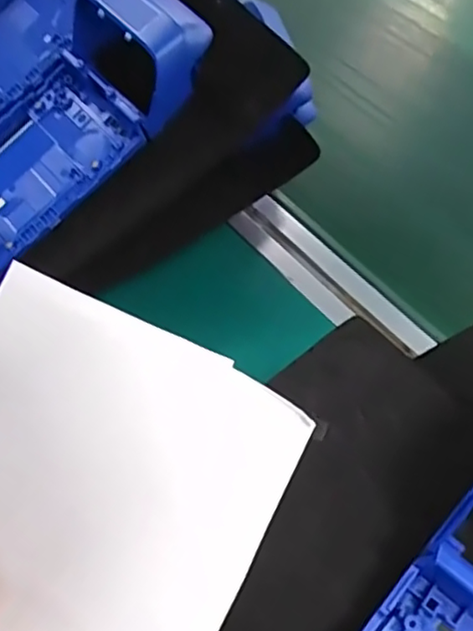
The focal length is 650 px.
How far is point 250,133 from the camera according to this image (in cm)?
39.4

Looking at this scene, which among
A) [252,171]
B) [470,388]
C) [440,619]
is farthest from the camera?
[252,171]

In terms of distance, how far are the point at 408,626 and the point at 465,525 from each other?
0.04 metres

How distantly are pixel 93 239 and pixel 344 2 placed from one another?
496mm

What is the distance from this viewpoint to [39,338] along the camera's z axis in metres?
0.14

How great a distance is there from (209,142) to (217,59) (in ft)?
0.15

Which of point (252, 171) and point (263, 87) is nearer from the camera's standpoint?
point (263, 87)

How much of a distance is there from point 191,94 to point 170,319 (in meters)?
0.17

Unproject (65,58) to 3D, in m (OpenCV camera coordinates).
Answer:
(-0.106, -0.159, 0.396)

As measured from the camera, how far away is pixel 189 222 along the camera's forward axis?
42.3cm

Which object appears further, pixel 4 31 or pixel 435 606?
pixel 4 31

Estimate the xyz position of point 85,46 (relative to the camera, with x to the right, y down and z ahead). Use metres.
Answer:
(-0.094, -0.166, 0.397)

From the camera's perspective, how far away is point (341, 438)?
21.3cm

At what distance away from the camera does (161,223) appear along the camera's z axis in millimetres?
404

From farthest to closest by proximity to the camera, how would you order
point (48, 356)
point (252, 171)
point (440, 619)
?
point (252, 171) → point (440, 619) → point (48, 356)

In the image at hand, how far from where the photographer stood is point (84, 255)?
1.290ft

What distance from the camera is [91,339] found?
15.3cm

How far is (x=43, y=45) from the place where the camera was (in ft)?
1.35

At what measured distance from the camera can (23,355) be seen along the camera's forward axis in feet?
0.47

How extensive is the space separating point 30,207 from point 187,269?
12.2cm

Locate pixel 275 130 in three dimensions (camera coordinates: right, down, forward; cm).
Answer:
(2.3, -11.4, 40.8)

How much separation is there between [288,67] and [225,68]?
0.04 m

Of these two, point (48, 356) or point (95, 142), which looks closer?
point (48, 356)
